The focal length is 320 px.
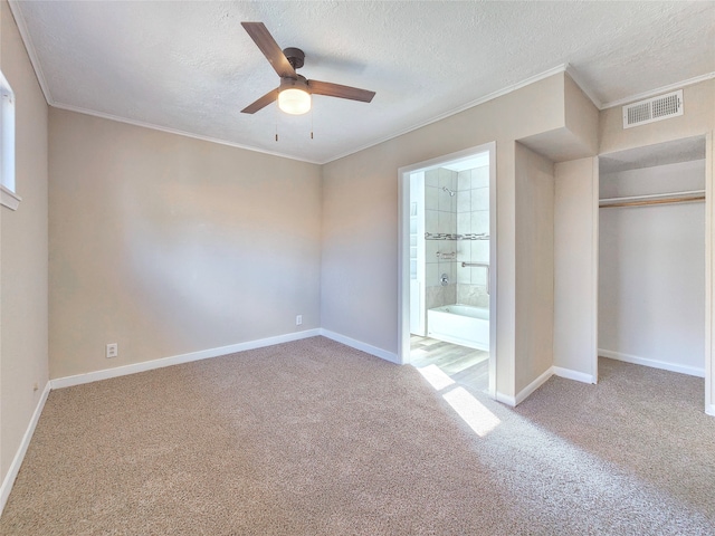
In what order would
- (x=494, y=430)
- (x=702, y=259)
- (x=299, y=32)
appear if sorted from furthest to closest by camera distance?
(x=702, y=259) > (x=494, y=430) > (x=299, y=32)

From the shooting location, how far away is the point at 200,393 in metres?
2.82

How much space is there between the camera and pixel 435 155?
316 cm

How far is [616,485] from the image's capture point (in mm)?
1718

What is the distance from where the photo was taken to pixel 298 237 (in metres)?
4.48

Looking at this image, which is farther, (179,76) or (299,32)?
(179,76)

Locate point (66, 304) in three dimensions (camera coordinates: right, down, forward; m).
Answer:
(-2.63, 0.33, 2.93)

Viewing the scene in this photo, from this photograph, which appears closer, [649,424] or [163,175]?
[649,424]

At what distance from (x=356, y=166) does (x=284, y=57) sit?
235cm

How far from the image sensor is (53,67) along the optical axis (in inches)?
89.8

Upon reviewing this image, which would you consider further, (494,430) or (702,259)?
(702,259)

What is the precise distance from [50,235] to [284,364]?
242 centimetres

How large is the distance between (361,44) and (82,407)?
11.1 ft

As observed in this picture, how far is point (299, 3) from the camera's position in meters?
1.71

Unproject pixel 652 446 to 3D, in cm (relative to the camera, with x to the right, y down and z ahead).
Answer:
(186, 112, 205)

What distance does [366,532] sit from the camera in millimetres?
1430

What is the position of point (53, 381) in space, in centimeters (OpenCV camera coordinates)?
(-269, 100, 287)

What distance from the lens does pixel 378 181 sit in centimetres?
382

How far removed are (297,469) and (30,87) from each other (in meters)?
3.05

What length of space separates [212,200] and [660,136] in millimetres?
4261

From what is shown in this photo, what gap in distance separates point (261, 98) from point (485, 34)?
148 cm

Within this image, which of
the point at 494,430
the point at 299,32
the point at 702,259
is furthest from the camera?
the point at 702,259

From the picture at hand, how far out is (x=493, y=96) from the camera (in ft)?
8.73
